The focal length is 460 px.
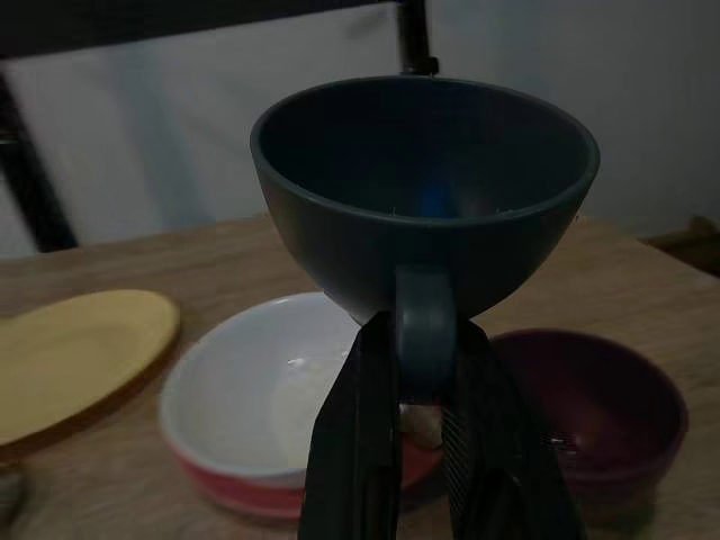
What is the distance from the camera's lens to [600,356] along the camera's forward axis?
0.259 meters

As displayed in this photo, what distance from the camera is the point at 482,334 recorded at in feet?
0.287

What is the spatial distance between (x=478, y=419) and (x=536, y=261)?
4.9 cm

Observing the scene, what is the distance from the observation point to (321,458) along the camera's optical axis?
0.066 m

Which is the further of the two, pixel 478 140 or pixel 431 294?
pixel 478 140

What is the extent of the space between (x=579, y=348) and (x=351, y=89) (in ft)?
0.664

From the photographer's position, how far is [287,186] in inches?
3.77

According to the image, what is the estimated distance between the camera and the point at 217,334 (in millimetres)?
333

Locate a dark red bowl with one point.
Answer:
[592, 401]

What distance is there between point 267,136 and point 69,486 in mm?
292

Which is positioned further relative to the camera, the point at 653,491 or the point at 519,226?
the point at 653,491

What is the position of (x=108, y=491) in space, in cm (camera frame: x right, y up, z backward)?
(-15.7, -14.1, -28.3)

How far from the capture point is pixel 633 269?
1.507 ft

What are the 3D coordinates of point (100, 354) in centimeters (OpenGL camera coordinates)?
(-24.6, -8.5, -43.0)

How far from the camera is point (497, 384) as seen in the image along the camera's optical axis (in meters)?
0.076

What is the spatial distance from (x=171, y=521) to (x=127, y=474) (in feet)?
0.197

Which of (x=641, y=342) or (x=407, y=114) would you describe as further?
(x=641, y=342)

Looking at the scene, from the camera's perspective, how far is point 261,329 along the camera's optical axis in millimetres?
346
